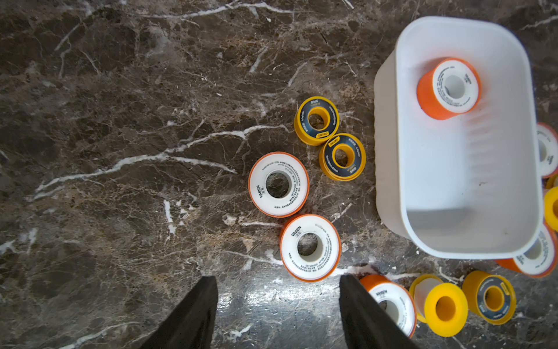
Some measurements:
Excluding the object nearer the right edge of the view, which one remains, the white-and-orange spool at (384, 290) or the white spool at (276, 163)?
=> the white spool
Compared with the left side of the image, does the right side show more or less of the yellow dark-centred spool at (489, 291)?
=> more
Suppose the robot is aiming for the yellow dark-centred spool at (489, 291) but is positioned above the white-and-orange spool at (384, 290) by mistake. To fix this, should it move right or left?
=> right
